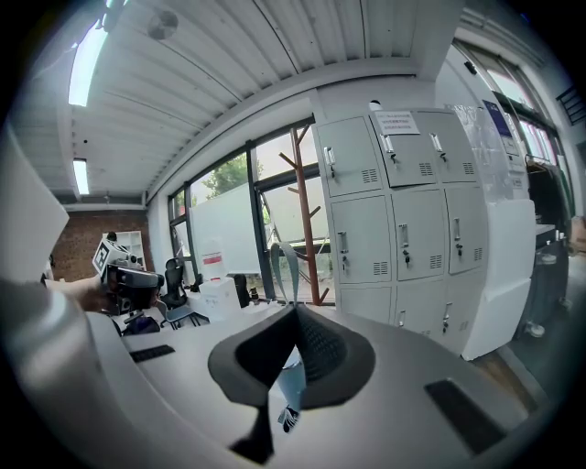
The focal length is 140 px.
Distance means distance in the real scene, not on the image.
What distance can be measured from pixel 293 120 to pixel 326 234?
153.3 centimetres

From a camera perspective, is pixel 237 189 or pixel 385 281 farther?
pixel 237 189

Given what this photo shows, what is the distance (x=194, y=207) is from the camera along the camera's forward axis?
2.339 metres

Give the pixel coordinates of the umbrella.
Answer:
(291, 384)

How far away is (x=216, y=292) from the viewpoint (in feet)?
4.265

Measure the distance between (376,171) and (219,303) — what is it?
5.771ft

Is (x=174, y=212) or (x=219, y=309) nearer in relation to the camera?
(x=219, y=309)

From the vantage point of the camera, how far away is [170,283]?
178.0 cm

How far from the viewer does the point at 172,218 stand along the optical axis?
2.815 m

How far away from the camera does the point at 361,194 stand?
0.630m

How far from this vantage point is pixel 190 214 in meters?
2.397

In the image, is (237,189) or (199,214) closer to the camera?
(237,189)

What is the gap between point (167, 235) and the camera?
269.2 centimetres

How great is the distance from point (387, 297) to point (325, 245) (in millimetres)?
877

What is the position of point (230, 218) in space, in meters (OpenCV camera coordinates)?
(-0.965, -0.271, 1.964)

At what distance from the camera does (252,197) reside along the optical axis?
67.35 inches

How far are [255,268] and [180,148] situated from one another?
2.445 metres

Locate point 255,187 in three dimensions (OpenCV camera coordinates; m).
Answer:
(-0.496, -0.631, 1.690)
